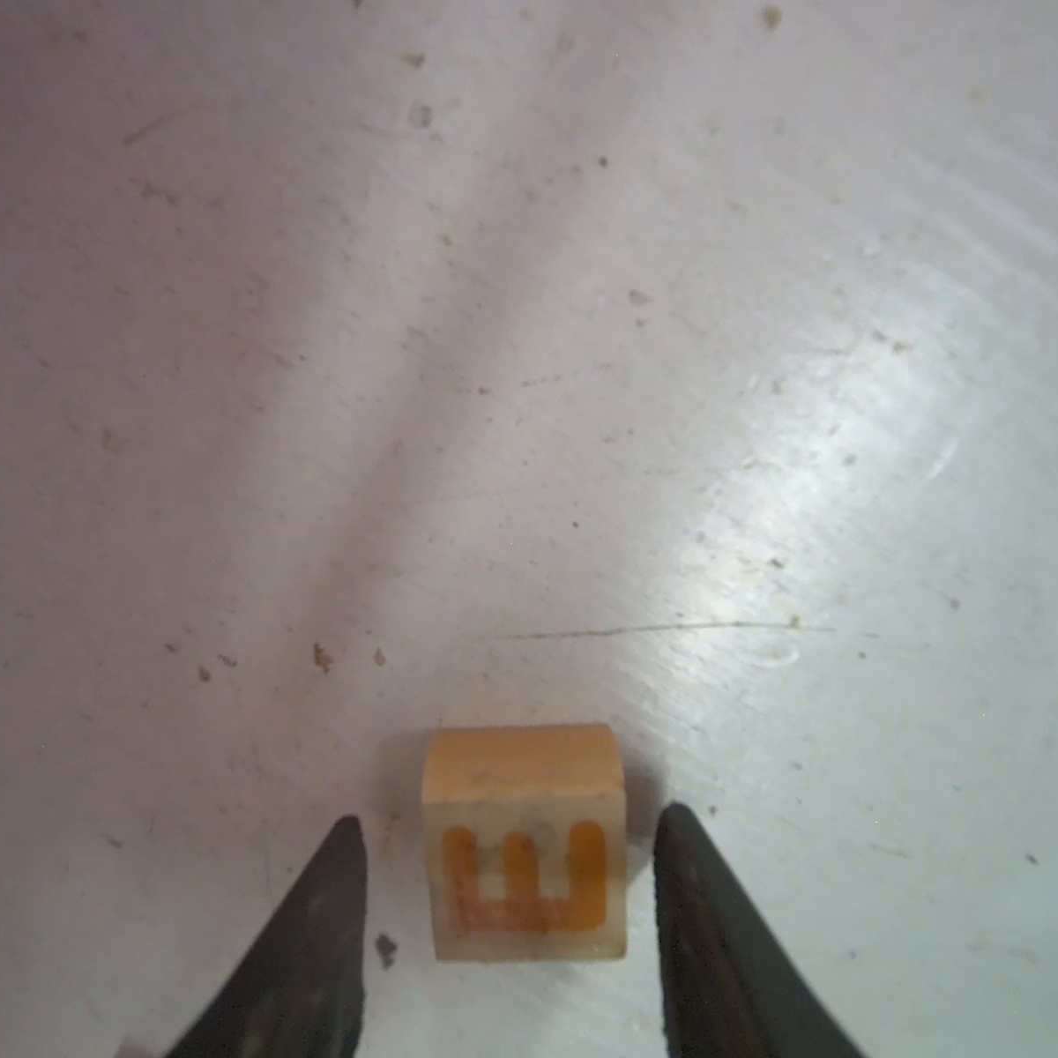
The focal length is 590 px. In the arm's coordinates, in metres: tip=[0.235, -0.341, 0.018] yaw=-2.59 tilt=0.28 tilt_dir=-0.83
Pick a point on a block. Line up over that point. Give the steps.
Block: pixel (523, 791)
Where the gripper would land: (488, 855)
Error right in the image: about 0.006 m
Error up in the image: about 0.015 m
Image right, in the arm's axes = (cos(yaw), sin(yaw)) = (cos(-2.59), sin(-2.59)) = (-0.852, -0.524)
Image up, in the arm's axes = (-sin(yaw), cos(yaw)) = (0.524, -0.852)
Move = error right * image right + error up * image up = 0.006 * (-0.852, -0.524) + 0.015 * (0.524, -0.852) = (0.003, -0.016) m
New position = tip + move = (0.235, -0.341) + (0.003, -0.016) = (0.238, -0.357) m
Length of the move = sqrt(0.003^2 + (-0.016)^2) = 0.016 m
Lined up before moving (within 0.02 m)? 0.016 < 0.02, so yes
